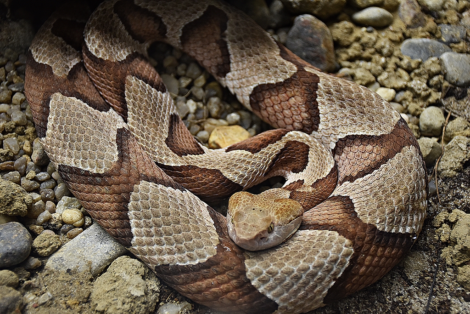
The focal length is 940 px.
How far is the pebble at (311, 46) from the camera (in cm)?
54.2
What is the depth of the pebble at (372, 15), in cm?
64.6
